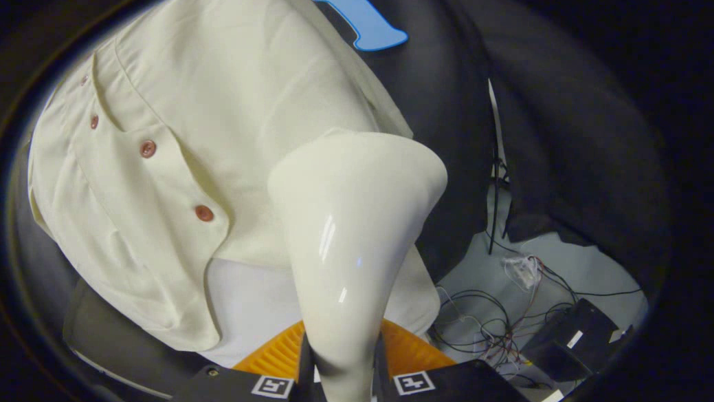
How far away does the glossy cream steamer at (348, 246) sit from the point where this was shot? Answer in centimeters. About 9.8 cm.
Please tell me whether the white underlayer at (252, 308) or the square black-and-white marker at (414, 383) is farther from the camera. The white underlayer.
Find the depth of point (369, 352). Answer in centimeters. About 8.9 cm.
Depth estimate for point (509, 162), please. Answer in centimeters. About 69.6 cm.
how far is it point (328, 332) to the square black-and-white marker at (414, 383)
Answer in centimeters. About 5.2 cm.
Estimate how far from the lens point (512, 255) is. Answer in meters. About 0.864 m.
